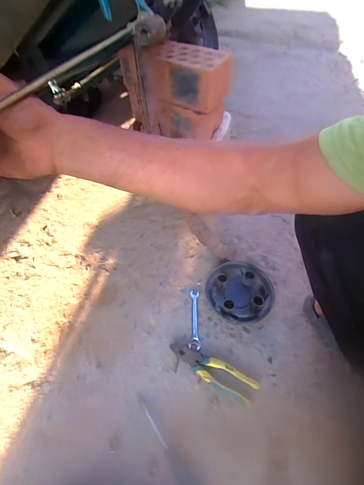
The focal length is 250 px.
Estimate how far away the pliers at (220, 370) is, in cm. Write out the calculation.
Opposite edges: (170, 347), (259, 389)
Physical size across the view: about 20.8 cm
Size in pixels = sqrt((259 - 170)^2 + (389 - 347)^2) = 98 px
Depth = focal length * physical size / size in pixels = 250 * 20.8 / 98 = 53.1 cm
